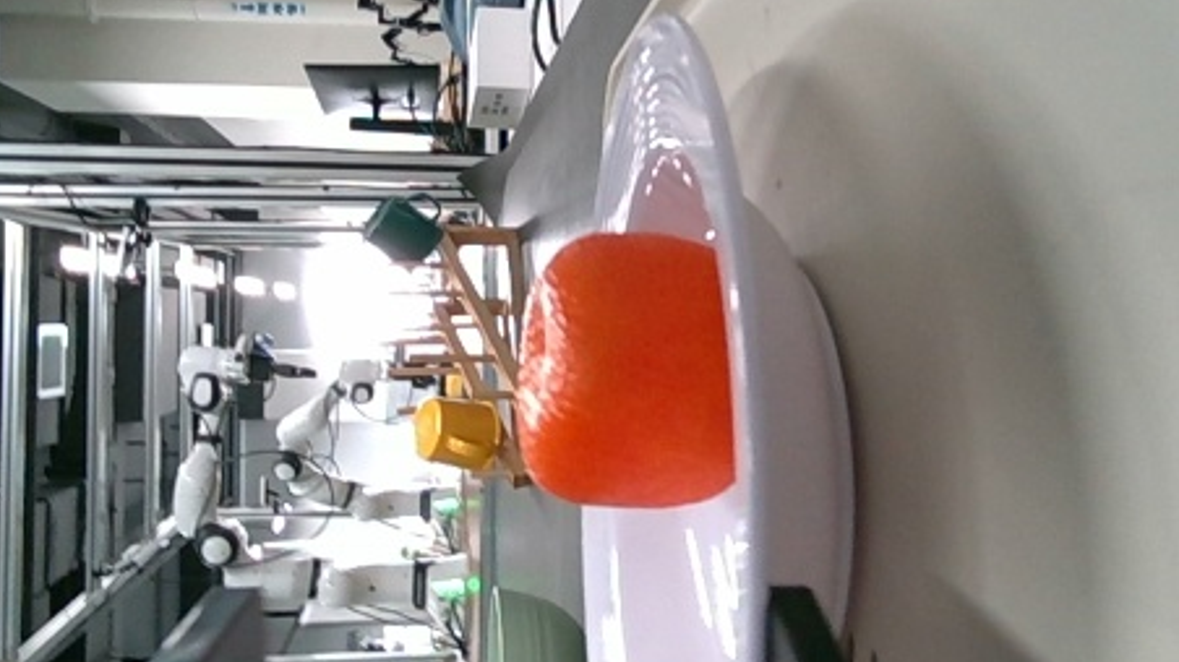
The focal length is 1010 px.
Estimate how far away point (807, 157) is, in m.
0.224
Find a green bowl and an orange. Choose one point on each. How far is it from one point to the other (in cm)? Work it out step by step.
Green bowl: at (536, 658), depth ≈ 52.2 cm
Orange: at (622, 392), depth ≈ 19.0 cm
Difference in the image plane ≈ 17.8 cm
Depth difference = 52.2 - 19.0 = 33.2 cm
Distance = √(difference in the image plane² + depth difference²) = √(17.8² + 33.2²) = 37.7 cm
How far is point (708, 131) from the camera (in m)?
0.177
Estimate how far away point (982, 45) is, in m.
0.152
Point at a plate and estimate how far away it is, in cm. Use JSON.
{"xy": [674, 574], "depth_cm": 27.3}
